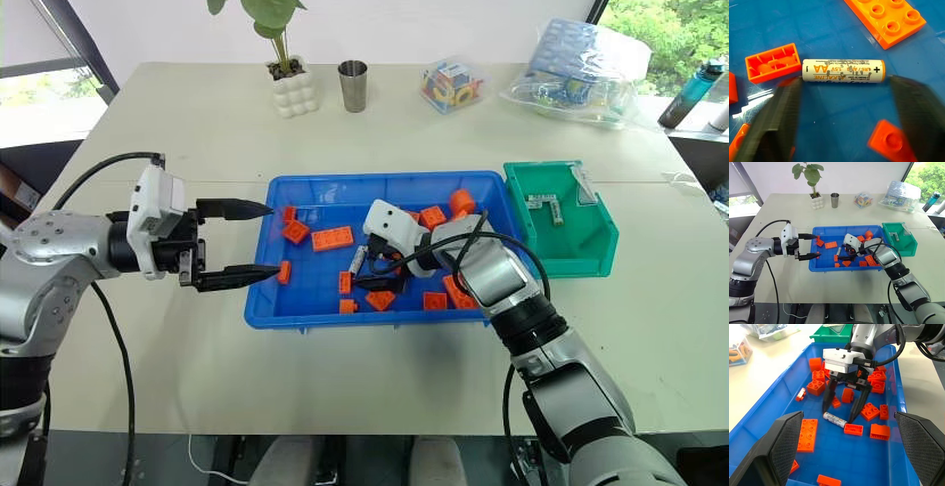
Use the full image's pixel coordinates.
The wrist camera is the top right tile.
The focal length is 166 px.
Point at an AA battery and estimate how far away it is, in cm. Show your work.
Location: (842, 70)
Opposite edges: (802, 70), (885, 71)
Apparent size = √((885 − 802)² + (71 − 70)²) = 83 px
Physical size ≈ 5.1 cm
Depth = focal length × physical size ÷ apparent size = 166 × 5.1 ÷ 83 = 10.2 cm
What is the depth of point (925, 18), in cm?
12.3
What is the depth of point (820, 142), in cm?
9.6
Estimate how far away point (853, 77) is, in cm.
10.1
